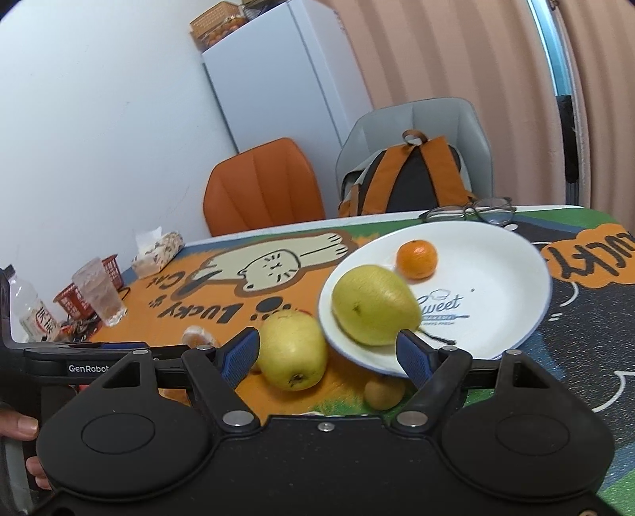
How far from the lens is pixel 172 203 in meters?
0.982

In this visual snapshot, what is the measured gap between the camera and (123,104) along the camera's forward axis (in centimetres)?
75.9

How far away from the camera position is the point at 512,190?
4.034 ft

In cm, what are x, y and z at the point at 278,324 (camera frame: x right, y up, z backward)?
(-3.7, -4.8, -22.4)

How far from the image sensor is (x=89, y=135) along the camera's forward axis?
2.181 ft

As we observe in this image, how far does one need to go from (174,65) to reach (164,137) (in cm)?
35.5

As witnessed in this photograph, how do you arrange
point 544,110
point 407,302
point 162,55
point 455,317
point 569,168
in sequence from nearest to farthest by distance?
point 407,302 → point 455,317 → point 162,55 → point 544,110 → point 569,168

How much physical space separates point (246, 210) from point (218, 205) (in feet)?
0.378

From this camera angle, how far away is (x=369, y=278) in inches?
8.73

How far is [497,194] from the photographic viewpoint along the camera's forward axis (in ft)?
4.186

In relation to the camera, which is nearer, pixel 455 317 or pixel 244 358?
pixel 244 358

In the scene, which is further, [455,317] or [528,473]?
[455,317]

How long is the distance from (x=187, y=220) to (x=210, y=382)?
1110mm

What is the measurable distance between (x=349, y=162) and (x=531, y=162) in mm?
976

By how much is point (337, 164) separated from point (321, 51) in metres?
0.469

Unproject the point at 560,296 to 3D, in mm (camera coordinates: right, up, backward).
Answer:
(214, -31, -207)

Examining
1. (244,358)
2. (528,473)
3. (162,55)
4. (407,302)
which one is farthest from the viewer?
(162,55)

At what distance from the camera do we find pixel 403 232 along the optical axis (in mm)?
324

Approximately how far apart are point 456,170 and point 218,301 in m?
0.553

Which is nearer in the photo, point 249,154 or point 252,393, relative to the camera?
point 252,393

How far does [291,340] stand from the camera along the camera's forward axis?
21.0 cm

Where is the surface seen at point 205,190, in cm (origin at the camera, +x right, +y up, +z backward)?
(-49.2, 29.5, -111.3)

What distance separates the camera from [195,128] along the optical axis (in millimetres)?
1059
